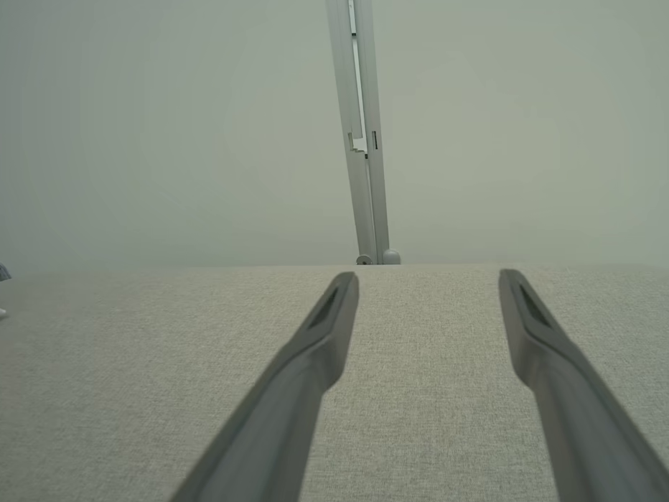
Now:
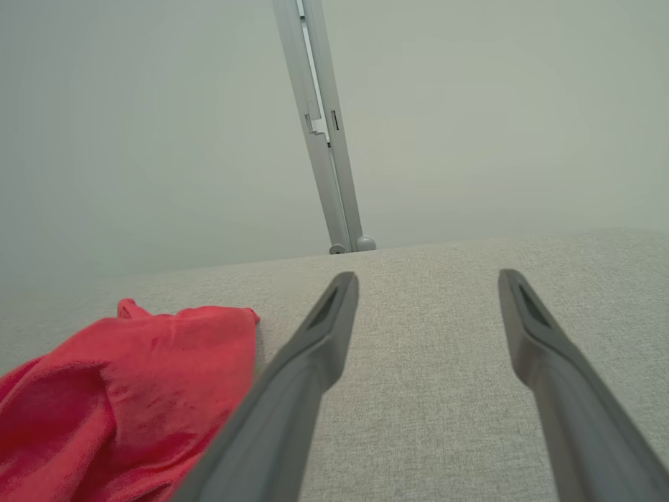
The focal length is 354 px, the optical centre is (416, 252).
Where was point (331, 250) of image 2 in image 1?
[358, 260]
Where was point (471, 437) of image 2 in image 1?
[480, 442]
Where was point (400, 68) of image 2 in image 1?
[439, 97]
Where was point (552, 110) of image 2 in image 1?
[581, 145]
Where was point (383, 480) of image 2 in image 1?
[401, 469]
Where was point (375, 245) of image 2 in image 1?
[401, 259]
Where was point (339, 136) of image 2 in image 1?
[377, 155]
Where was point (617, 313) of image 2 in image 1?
[625, 346]
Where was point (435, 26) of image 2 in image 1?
[475, 61]
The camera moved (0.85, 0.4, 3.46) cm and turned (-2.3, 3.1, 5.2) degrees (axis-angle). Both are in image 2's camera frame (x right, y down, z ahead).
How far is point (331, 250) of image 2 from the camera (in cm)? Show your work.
Match in image 1: (358, 260)
Lens distortion: small
With the camera's turn undone = (358, 260) rotated by (2.3, -3.1, -5.2) degrees = (339, 252)
Parallax in x = 339 − 331 = 8 px, too small to triangulate
Depth ≈ 76.3 cm
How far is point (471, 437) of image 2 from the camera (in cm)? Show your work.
Match in image 1: (480, 442)
Lens distortion: small
With the camera's turn undone = (480, 442) rotated by (2.3, -3.1, -5.2) degrees = (475, 417)
Parallax in y = 417 − 437 = -20 px
Pixels from centre = 417 − 252 = 165 px
Depth = (focal length × move down − pixels from centre × move ahead) / parallax = (354 × 0.4 − 165 × 3.46) / (-20) = (141.6 − 570.9) / (-20) = -429.3 / (-20) = 21.5 cm
